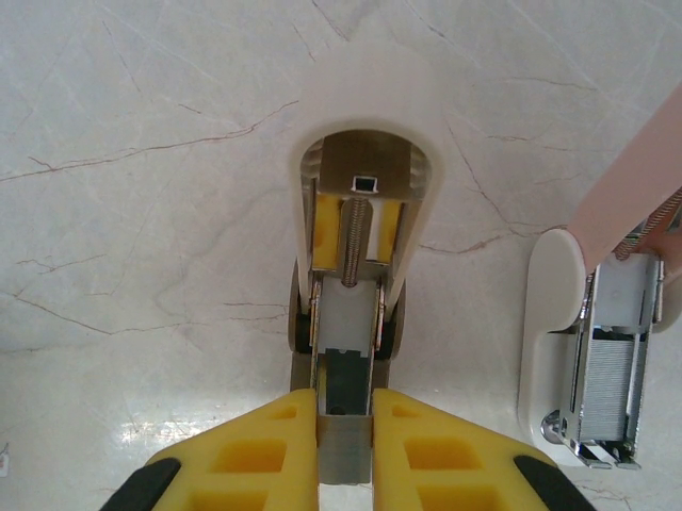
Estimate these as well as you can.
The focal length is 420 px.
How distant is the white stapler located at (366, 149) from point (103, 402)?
about 11.7cm
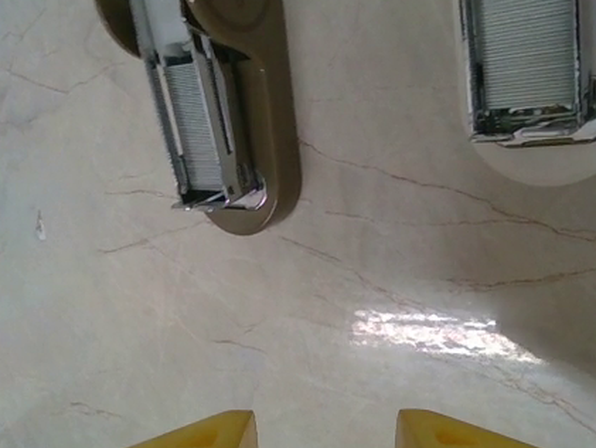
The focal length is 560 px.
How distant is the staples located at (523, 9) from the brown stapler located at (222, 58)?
about 5.8cm
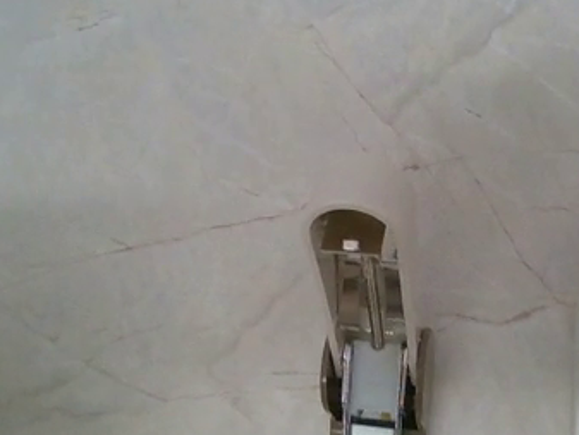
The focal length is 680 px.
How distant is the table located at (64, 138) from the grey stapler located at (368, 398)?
about 14.0cm
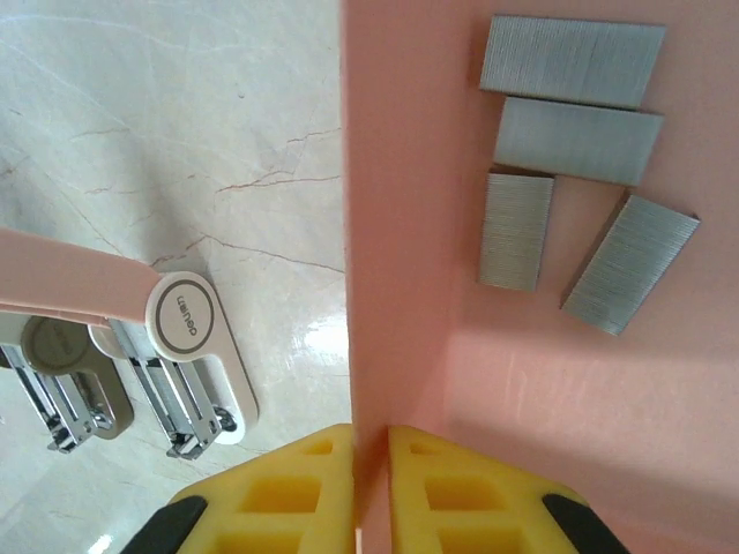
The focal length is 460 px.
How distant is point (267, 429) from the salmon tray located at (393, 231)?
about 11.1cm
